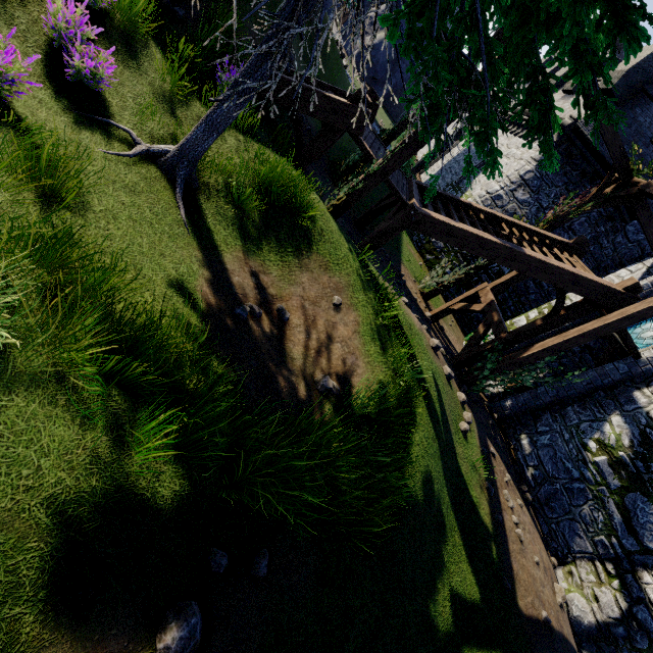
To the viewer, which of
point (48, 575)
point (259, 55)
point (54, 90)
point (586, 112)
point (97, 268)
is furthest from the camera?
point (54, 90)

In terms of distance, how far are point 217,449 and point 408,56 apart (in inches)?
120

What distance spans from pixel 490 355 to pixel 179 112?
8.75 metres

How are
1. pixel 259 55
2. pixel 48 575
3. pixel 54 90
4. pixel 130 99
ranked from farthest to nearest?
pixel 130 99
pixel 54 90
pixel 259 55
pixel 48 575

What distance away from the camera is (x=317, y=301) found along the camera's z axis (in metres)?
5.72

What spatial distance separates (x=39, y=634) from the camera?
1911 mm

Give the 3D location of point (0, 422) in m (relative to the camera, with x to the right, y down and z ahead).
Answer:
(-2.05, 0.61, 2.05)

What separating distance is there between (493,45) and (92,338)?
3.85m

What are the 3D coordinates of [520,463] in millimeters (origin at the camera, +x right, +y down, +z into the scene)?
(6186, 4367, 10391)

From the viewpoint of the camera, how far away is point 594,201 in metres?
11.0

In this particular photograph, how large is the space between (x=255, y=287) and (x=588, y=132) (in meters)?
16.9

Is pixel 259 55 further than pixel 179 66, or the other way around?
pixel 179 66

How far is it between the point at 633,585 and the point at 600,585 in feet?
2.32

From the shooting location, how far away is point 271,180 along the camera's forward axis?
219 inches

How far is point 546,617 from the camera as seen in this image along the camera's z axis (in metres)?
6.40

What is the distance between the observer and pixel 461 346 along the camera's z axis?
15703mm

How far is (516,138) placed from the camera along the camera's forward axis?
752 inches

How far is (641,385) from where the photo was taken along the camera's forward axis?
9.55 metres

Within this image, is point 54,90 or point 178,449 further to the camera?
point 54,90

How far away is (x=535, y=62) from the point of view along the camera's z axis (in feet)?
9.50

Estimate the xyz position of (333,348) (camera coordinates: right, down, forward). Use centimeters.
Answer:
(11, 37, 544)

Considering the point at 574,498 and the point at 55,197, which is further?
the point at 574,498

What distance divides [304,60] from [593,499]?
1747cm
